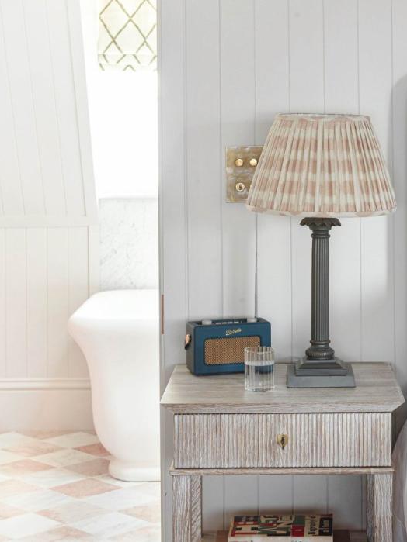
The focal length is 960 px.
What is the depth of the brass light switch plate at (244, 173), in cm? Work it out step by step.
Opposite edges: (244, 146), (244, 203)
Real span: about 15.1 cm
Span in pixels = 203 - 146 = 57 px
Distance = focal length * real span / span in pixels = 960 * 15.1 / 57 = 254.3 cm
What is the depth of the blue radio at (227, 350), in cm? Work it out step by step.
Opposite edges: (184, 348), (271, 343)
Real span: about 21.8 cm
Span in pixels = sqrt((271 - 184)^2 + (348 - 343)^2) = 87 px
Distance = focal length * real span / span in pixels = 960 * 21.8 / 87 = 240.6 cm
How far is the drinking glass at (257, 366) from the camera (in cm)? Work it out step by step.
Opposite edges: (259, 345), (259, 391)
Real span: about 10.7 cm
Span in pixels = 391 - 345 = 46 px
Distance = focal length * real span / span in pixels = 960 * 10.7 / 46 = 223.3 cm
